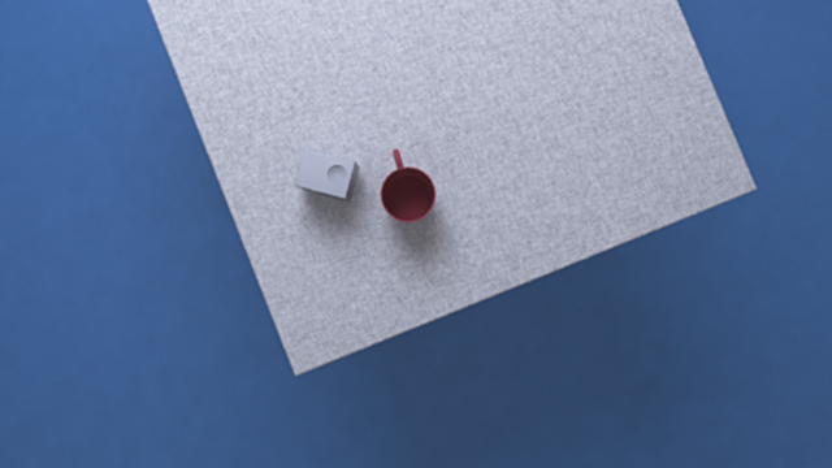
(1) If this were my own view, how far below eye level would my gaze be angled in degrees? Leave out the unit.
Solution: 88
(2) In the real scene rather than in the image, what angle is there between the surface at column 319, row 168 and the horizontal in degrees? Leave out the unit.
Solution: 0
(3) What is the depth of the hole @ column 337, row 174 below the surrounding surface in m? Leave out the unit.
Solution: 0.006
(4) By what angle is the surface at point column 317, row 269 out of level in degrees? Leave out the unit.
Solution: 0
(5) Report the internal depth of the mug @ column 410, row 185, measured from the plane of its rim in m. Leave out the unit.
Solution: 0.068
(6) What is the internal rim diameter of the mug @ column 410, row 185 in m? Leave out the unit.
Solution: 0.077
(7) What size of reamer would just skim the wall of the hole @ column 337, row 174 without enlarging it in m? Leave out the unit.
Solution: 0.029
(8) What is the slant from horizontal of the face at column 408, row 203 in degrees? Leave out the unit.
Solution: 0
